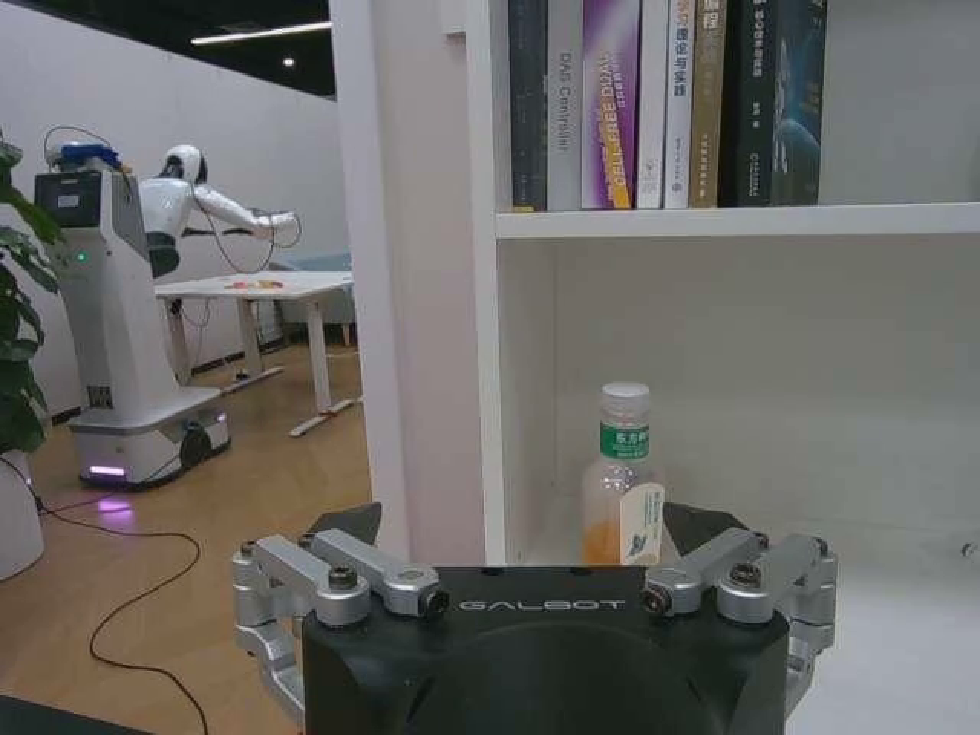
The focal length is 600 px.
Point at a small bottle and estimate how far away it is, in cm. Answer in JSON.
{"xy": [620, 467], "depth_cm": 46.4}
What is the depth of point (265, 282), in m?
3.148
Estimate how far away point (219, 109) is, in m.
3.921
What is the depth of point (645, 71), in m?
0.426
